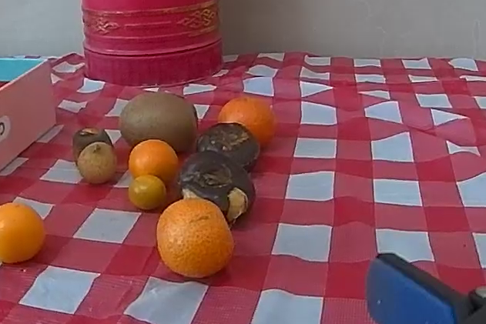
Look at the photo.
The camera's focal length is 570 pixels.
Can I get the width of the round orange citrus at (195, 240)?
Roughly 3.4 centimeters
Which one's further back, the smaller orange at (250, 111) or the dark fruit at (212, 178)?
The smaller orange
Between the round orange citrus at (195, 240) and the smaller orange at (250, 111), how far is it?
Roughly 16.3 centimeters
